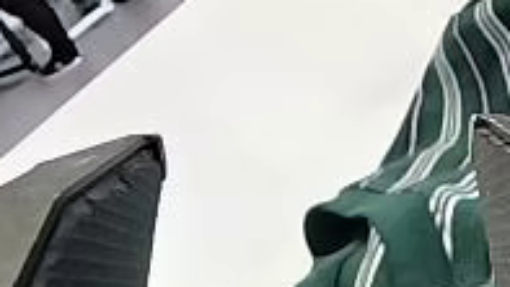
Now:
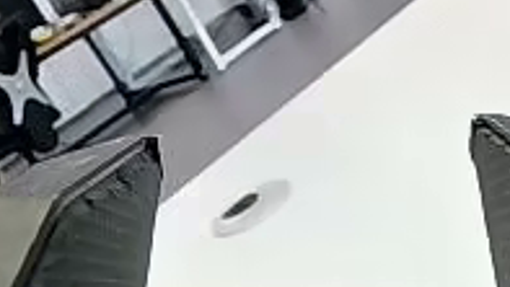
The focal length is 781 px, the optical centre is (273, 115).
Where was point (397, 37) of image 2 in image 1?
[196, 10]
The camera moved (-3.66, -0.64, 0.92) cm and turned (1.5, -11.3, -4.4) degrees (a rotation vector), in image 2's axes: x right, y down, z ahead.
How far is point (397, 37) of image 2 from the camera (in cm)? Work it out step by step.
In image 1: (196, 10)
Lens distortion: small
Corrected for the turn = (196, 10) rotated by (-1.5, 11.3, 4.4) degrees = (358, 31)
Parallax in x = 358 - 397 = -39 px
Pixels from centre = 358 - 273 = 85 px
Depth = (focal length * move right - pixels from centre * move ahead) / parallax = (781 * (-3.66) - 85 * 0.92) / (-39) = (-2858.46 - 78.2) / (-39) = -2936.66 / (-39) = 75.3 cm
